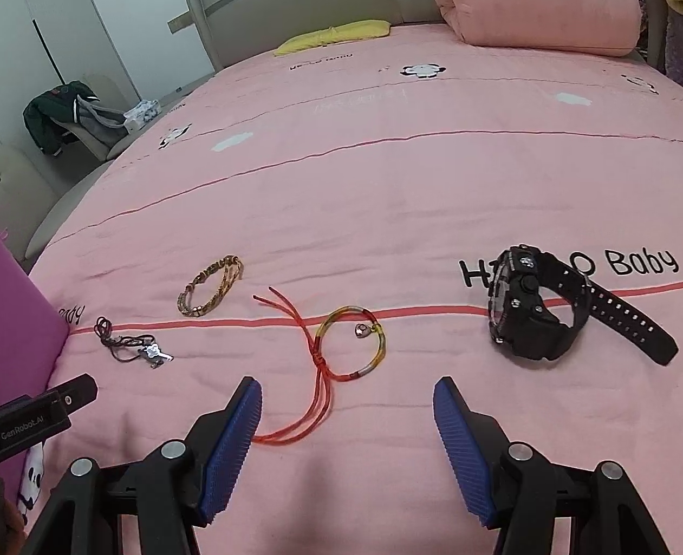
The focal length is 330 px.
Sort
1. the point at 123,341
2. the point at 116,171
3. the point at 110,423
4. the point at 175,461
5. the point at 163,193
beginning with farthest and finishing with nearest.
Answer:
1. the point at 116,171
2. the point at 163,193
3. the point at 123,341
4. the point at 110,423
5. the point at 175,461

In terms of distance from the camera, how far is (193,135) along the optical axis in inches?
25.36

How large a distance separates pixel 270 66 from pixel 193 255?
1.007 metres

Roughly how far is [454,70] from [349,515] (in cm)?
71.2

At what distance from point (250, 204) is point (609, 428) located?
0.367 metres

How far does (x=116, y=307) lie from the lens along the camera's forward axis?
29.2 cm

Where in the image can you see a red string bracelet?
[346,345]

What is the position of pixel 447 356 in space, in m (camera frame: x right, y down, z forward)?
(0.060, 0.044, 0.178)

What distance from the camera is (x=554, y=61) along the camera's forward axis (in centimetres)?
57.4

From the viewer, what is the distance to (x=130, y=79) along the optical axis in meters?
1.534

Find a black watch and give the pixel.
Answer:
(541, 312)

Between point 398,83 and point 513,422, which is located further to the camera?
point 398,83

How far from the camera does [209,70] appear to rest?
1543mm

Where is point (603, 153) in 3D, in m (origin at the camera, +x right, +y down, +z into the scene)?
(0.305, -0.156, 0.281)

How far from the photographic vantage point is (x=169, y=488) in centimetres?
5.7

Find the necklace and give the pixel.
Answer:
[135, 345]

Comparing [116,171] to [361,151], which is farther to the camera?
[116,171]

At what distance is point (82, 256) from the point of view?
41.3 cm

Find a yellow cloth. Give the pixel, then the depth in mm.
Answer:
(335, 33), 1089 mm

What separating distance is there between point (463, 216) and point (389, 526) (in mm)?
225

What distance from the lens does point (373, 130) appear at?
0.402 m
